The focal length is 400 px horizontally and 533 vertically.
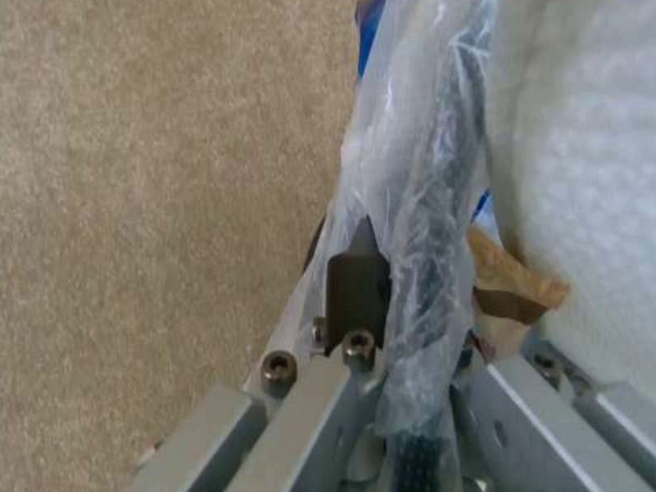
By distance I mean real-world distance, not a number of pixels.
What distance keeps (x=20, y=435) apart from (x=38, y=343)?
6.2 cm

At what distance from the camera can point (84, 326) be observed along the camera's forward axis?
397 millimetres

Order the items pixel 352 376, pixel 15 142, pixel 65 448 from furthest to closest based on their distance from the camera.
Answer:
pixel 15 142 > pixel 65 448 > pixel 352 376

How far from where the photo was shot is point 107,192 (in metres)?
0.432

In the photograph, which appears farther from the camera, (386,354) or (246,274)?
(246,274)

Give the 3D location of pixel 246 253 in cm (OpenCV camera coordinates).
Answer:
(-9.3, 0.6, 45.9)

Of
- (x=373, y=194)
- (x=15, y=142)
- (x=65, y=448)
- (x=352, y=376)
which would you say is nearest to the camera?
(x=352, y=376)

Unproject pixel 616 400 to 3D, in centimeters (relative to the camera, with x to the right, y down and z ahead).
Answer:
(5.8, 2.4, 7.8)

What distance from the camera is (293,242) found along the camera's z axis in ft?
1.567

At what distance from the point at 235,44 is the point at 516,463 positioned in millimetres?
514

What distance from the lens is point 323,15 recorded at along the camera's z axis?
1.828 ft

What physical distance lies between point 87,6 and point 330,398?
54.2 cm

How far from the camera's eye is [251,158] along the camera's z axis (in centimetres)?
48.7

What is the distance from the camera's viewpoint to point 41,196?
0.416 metres

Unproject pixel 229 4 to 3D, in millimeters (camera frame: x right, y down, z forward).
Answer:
(-129, -238, 526)

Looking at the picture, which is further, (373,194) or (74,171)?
(74,171)

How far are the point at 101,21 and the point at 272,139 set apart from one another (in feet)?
0.734

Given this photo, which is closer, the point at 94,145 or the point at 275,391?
the point at 275,391

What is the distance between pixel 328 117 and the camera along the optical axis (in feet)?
1.724

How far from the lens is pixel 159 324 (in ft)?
1.358

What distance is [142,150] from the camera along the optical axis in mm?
452

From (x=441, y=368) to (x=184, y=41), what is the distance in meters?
0.499

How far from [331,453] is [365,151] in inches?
3.07
